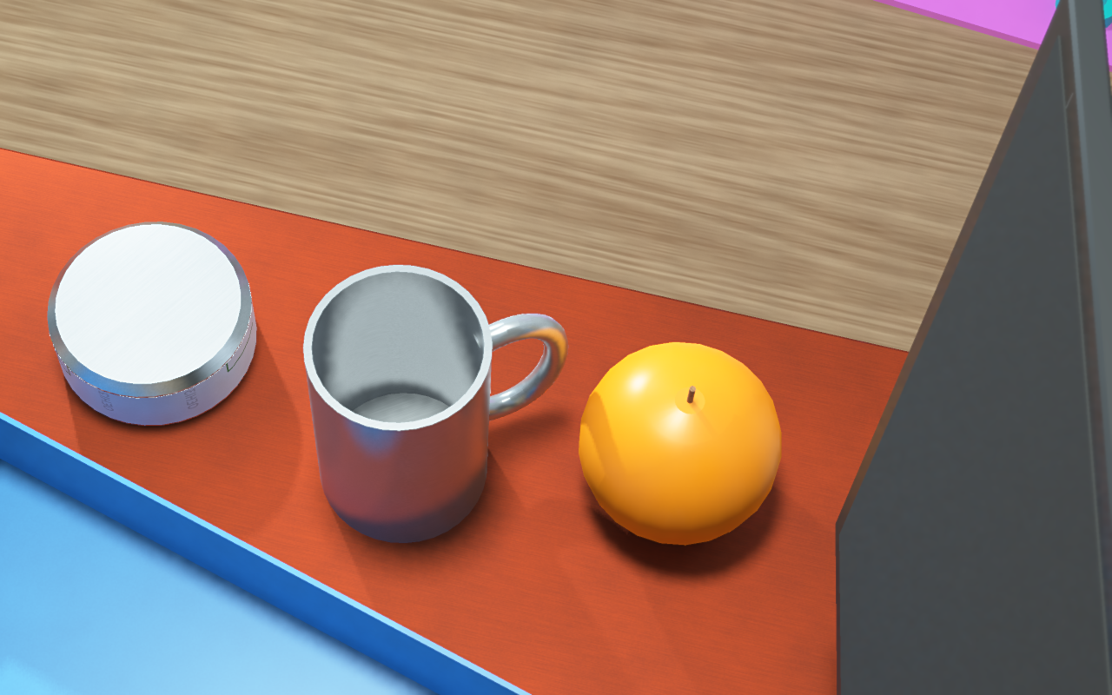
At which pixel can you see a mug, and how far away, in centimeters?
(410, 373), 83.9 centimeters

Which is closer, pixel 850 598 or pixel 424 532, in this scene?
pixel 850 598

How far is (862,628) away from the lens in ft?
2.158

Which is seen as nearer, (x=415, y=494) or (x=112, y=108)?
(x=415, y=494)

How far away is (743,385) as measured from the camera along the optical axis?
0.790m

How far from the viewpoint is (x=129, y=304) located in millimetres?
834

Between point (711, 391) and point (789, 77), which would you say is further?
point (789, 77)

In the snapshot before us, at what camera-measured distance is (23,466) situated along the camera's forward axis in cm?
82.4

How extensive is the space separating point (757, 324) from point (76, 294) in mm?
295

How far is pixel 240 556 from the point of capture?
0.776 metres

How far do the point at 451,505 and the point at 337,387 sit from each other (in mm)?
68

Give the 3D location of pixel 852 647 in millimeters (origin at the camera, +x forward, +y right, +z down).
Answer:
(673, 100, 102)

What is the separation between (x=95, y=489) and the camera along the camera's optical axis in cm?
80.0

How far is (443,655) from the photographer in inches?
29.52

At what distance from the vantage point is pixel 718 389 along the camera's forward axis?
78.3cm

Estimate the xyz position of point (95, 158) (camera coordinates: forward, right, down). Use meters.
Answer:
(1.778, -0.412, -0.169)

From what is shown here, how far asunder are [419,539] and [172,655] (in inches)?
4.33

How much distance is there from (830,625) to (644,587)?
0.255ft
